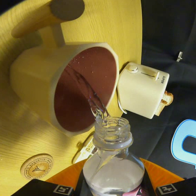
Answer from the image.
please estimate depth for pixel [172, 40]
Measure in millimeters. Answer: 639 millimeters
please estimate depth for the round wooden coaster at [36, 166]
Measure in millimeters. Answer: 168 millimeters
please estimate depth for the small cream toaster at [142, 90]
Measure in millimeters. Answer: 319 millimeters
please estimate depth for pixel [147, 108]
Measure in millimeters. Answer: 373 millimeters
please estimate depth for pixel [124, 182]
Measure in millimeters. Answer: 71 millimeters
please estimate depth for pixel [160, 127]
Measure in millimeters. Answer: 533 millimeters
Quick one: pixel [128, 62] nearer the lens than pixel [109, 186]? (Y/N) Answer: N
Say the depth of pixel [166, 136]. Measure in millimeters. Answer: 497 millimeters
